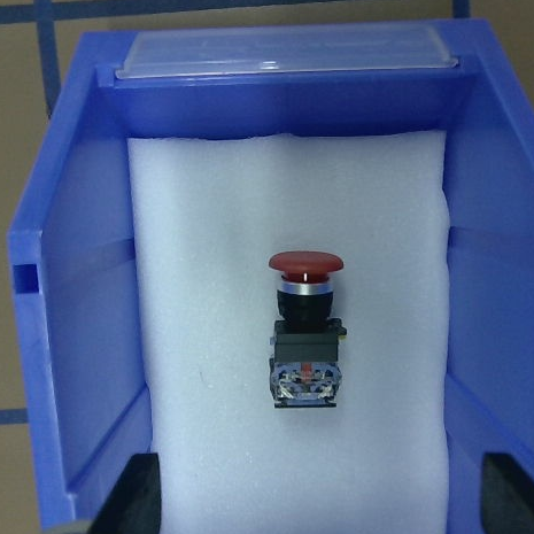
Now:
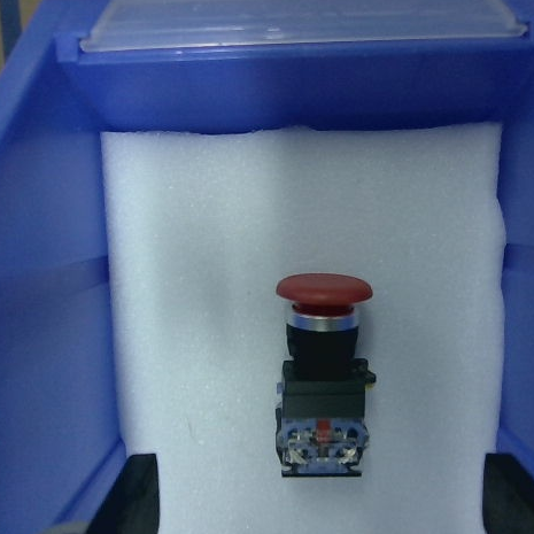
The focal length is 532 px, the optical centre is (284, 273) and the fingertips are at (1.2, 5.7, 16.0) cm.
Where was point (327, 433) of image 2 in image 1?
[309, 374]
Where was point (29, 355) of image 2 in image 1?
[86, 310]
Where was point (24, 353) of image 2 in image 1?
[84, 308]
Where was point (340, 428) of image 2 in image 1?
[319, 370]
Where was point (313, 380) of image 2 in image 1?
[298, 333]
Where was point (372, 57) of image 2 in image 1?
[341, 83]
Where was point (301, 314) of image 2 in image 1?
[288, 282]
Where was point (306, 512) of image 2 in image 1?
[293, 439]
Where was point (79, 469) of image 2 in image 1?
[116, 404]
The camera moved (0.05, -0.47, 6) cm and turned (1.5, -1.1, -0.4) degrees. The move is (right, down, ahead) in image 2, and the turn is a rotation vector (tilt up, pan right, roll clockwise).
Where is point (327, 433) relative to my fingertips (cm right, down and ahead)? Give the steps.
In image 1: (309, 374)
Lens distortion: small
Corrected for the turn = (309, 374) rotated by (-1.5, 1.1, 0.4) degrees = (319, 389)
Shift in y = 389 − 433 = -44 px
Pixels from centre = 389 − 273 = 116 px
Depth = (focal length × move down − pixels from centre × move ahead) ÷ shift = (532 × (-0.47) − 116 × 6) ÷ (-44) = (-250.04 − 696) ÷ (-44) = -946.04 ÷ (-44) = 21.5 cm
Right of the camera = (x − centre x) × depth ÷ focal length = (327 − 284) × 21.5 ÷ 532 = 1.7 cm
Down from the camera = (y − centre y) × depth ÷ focal length = (433 − 273) × 21.5 ÷ 532 = 6.5 cm
Offset = (right, down, depth) − fingertips = (1.7, 6.5, 21.5) − (1.2, 5.7, 16.0) = (0.5, 0.8, 5.5) cm
Between the fingers? no
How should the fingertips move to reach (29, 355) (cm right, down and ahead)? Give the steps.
In image 1: (86, 310)
Lens distortion: small
Corrected for the turn = (86, 310) rotated by (-1.5, 1.1, 0.4) degrees = (97, 322)
Shift in x = 97 − 29 = 68 px
Pixels from centre = 97 − 284 = -187 px
Depth = (focal length × move right − pixels from centre × move ahead) ÷ shift = (532 × 0.05 − (-187) × 6) ÷ 68 = (26.6 − (-1122)) ÷ 68 = 1148.6 ÷ 68 = 16.9 cm
Right of the camera = (x − centre x) × depth ÷ focal length = (29 − 284) × 16.9 ÷ 532 = -8.1 cm
Down from the camera = (y − centre y) × depth ÷ focal length = (355 − 273) × 16.9 ÷ 532 = 2.6 cm
Offset = (right, down, depth) − fingertips = (-8.1, 2.6, 16.9) − (1.2, 5.7, 16.0) = (-9.3, -3.1, 0.9) cm
Between the fingers? no
